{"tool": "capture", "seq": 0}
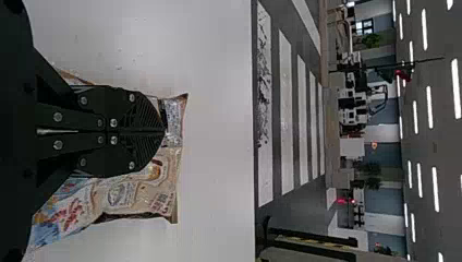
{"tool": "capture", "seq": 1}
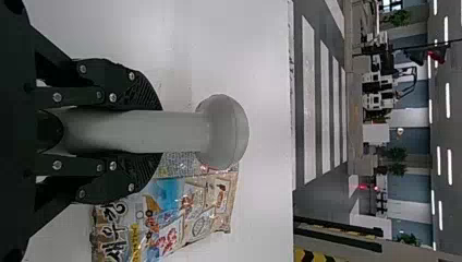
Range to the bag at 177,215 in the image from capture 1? It's roughly 0.23m from the lens.
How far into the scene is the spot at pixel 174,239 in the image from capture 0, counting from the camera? It's 0.37m away.
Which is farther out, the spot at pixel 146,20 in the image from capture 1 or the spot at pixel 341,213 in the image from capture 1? That's the spot at pixel 341,213 in the image from capture 1.
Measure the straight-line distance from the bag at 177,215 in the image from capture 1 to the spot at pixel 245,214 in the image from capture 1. The distance is about 0.24m.
